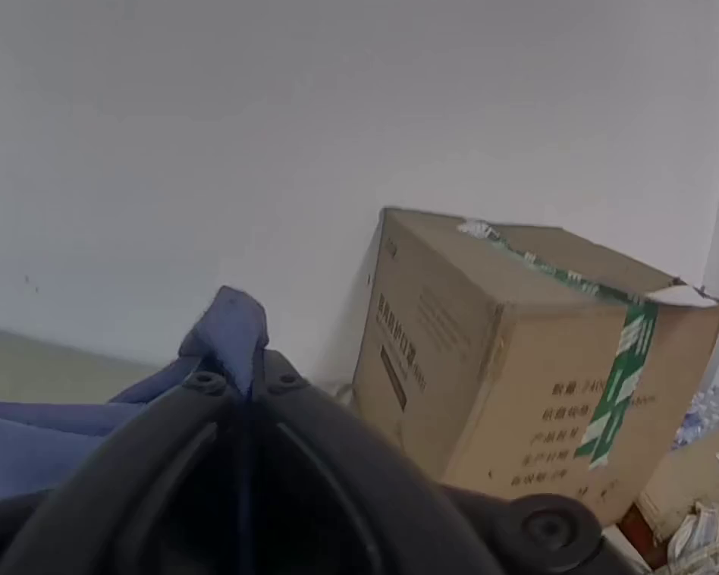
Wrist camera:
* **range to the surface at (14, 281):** 94 centimetres
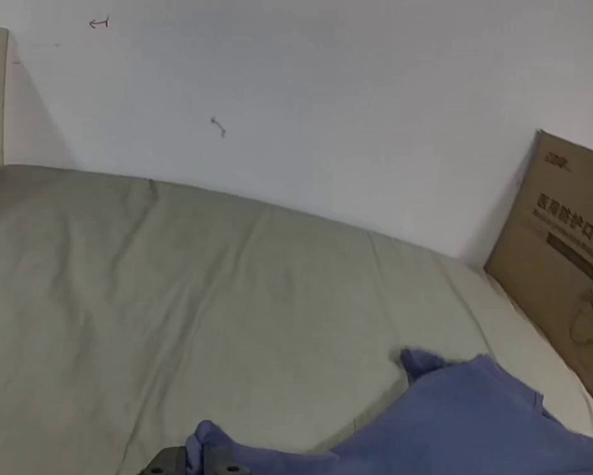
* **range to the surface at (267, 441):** 27 centimetres
